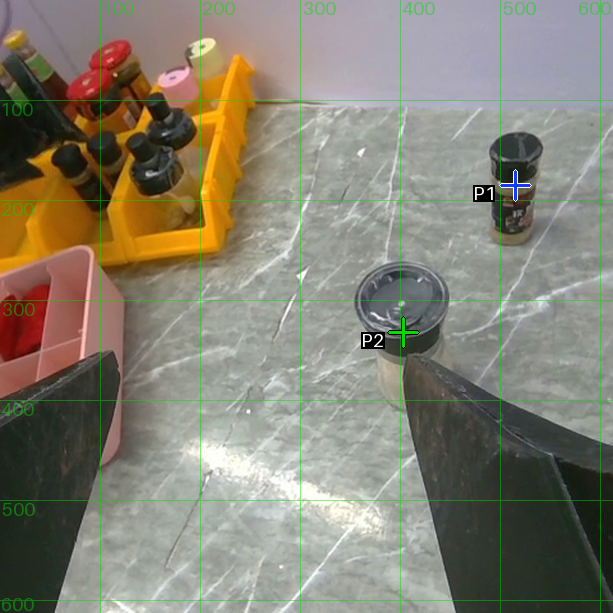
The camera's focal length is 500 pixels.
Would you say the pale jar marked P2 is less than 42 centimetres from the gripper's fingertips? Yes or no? yes
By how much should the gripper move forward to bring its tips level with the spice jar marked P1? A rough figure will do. 27 centimetres ahead.
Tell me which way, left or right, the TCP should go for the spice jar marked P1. Looks like right.
